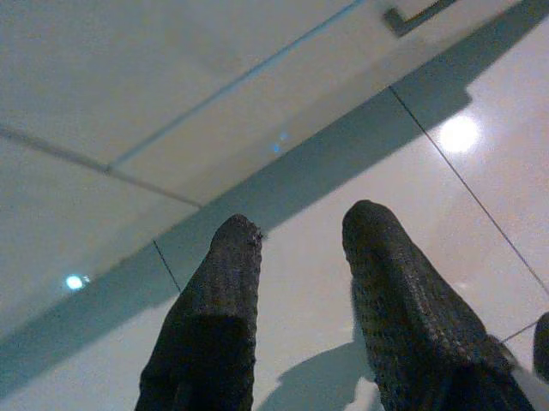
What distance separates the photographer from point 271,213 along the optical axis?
0.682 metres

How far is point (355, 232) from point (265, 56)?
0.272m

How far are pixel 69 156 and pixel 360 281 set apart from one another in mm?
281

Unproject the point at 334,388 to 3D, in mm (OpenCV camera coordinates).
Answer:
(101, 323, 613)

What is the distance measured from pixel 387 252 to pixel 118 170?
1.094ft

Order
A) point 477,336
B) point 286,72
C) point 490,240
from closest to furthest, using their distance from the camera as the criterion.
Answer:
point 477,336 < point 286,72 < point 490,240

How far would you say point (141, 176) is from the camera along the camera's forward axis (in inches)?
15.25

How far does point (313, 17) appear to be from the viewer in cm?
30.5

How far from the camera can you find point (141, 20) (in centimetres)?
20.9

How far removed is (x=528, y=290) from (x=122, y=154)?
2.171ft

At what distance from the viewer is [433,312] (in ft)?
0.206

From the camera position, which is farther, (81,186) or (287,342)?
(287,342)

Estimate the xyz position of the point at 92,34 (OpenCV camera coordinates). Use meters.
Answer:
(-0.106, -0.098, 0.199)

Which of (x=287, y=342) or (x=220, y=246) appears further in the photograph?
(x=287, y=342)

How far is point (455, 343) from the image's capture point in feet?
0.193

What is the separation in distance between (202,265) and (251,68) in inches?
11.08

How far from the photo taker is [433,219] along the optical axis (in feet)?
2.090

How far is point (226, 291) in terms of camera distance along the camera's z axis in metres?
0.068

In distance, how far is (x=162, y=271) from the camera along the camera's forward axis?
0.703 m

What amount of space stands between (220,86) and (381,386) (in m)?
0.295

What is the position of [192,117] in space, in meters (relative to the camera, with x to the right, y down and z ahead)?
(-0.082, -0.085, 0.339)

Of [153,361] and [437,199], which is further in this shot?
[437,199]

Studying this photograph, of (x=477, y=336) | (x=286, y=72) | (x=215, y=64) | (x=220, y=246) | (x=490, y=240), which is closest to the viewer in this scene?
(x=477, y=336)
